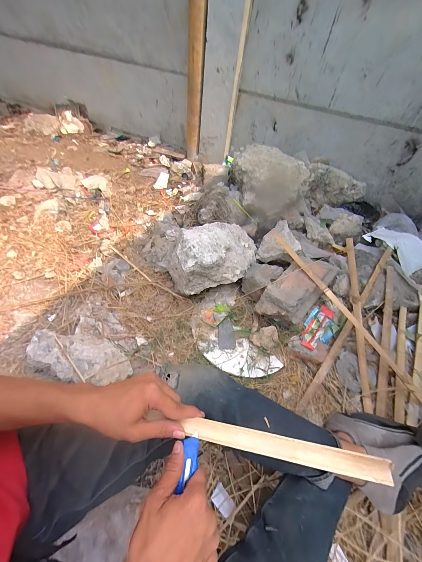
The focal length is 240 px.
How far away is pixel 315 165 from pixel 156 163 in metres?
0.916

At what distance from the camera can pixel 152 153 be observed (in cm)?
147.5

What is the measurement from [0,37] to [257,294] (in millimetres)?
2008

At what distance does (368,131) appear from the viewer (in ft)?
3.660

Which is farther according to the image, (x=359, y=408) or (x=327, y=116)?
(x=327, y=116)

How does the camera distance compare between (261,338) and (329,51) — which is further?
(329,51)

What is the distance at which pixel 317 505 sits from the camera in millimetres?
459

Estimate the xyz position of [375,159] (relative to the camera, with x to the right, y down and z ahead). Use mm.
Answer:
(806, -596, 1172)

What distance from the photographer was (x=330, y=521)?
17.77 inches

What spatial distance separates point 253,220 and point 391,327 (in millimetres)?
686

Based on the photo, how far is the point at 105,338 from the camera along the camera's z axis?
78.7 cm

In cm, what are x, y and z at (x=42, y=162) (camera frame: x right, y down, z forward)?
(-90.9, -64.2, 129.5)

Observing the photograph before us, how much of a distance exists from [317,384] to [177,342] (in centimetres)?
46.9

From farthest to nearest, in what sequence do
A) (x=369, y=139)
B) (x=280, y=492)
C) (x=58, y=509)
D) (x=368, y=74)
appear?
(x=369, y=139) > (x=368, y=74) > (x=280, y=492) > (x=58, y=509)

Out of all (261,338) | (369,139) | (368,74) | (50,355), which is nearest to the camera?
(50,355)

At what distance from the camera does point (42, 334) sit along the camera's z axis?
692mm

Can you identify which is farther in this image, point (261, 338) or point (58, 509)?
point (261, 338)

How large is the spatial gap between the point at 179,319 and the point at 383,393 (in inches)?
26.48

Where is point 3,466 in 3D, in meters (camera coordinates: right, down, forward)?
(-0.302, 0.270, 0.349)

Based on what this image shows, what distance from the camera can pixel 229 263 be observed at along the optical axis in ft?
2.863

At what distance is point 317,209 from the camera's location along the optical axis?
4.191 feet

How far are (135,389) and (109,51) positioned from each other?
1.523 m

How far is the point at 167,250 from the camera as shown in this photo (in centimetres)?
99.6
